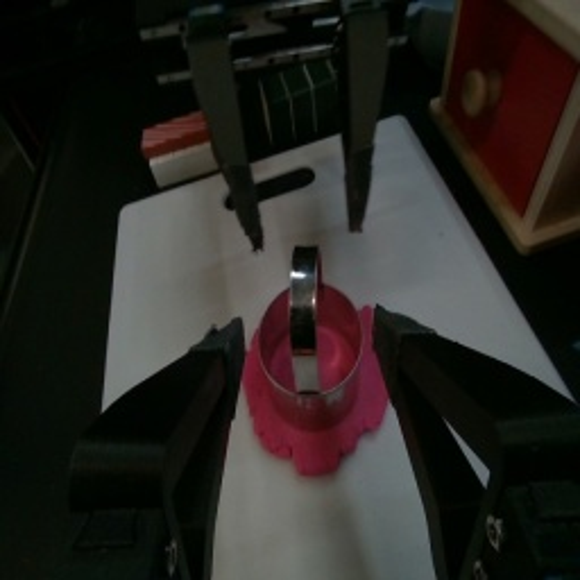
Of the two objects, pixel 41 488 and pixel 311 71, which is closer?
pixel 41 488

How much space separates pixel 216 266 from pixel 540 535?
0.811 feet

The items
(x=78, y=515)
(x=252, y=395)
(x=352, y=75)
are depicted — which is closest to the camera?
(x=78, y=515)

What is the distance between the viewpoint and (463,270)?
25.4 centimetres

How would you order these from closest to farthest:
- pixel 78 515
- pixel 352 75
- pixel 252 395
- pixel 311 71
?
1. pixel 78 515
2. pixel 352 75
3. pixel 252 395
4. pixel 311 71

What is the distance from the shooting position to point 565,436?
7.1cm

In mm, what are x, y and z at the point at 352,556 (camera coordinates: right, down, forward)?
(32, 100, 177)

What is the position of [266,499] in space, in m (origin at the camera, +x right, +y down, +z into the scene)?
(-0.013, 0.086, 0.194)

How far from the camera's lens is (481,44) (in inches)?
9.69

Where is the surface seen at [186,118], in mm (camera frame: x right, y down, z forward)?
(-94, -117, 323)

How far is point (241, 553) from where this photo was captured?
0.599 feet

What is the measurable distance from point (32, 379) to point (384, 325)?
0.821 feet

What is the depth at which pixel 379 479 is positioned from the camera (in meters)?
0.19

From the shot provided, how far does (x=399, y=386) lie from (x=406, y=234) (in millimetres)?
173

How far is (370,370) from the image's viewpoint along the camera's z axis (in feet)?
0.72

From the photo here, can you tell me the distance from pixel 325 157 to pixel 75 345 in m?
0.24

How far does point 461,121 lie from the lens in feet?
0.95

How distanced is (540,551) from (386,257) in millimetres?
214

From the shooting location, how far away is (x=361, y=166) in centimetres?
18.2

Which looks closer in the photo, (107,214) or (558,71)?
(558,71)

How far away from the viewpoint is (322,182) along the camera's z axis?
0.32 metres

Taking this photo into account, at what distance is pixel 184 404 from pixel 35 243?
0.32m
